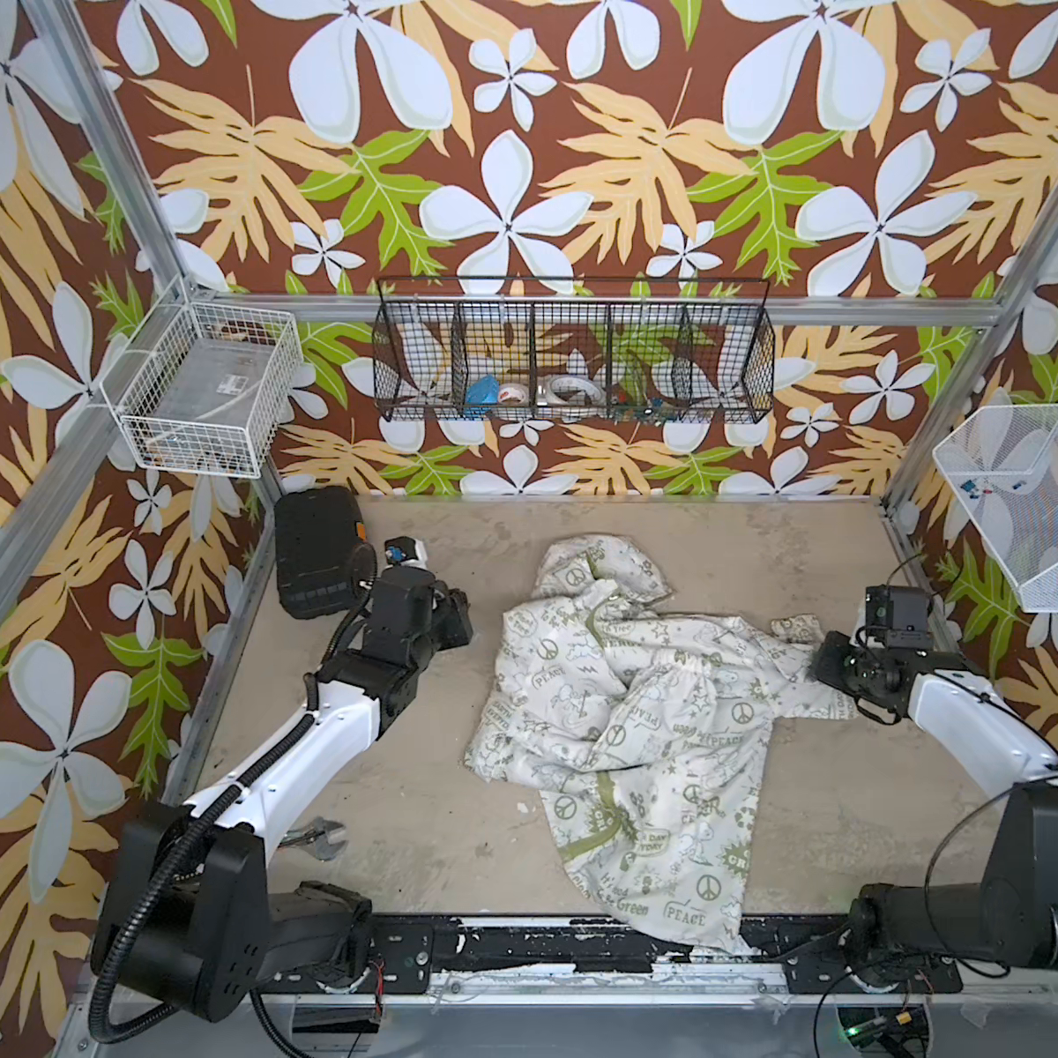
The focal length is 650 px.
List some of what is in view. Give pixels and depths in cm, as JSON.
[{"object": "black plastic case", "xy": [322, 557], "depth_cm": 106.5}, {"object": "white tape roll", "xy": [594, 391], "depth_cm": 99.2}, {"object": "blue object in basket", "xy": [483, 390], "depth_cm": 94.5}, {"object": "black wire basket", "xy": [537, 346], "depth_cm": 99.1}, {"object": "white wire basket", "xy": [202, 382], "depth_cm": 87.7}]
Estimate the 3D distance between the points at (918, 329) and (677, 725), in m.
0.71
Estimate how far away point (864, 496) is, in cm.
127.0
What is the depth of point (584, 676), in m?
0.90
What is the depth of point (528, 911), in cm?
79.4
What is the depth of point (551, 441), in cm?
117.4
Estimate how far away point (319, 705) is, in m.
0.56
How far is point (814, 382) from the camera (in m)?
1.08
